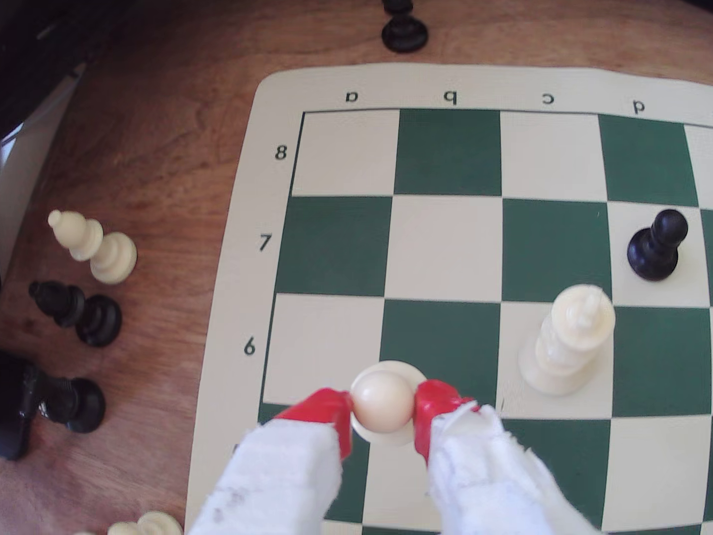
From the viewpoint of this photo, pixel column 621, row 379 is 17cm away.
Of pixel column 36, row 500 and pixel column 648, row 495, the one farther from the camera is pixel column 36, row 500.
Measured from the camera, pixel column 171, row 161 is 23cm away.
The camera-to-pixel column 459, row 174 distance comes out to 21cm.
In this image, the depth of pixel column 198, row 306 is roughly 21cm.
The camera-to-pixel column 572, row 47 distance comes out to 22cm.
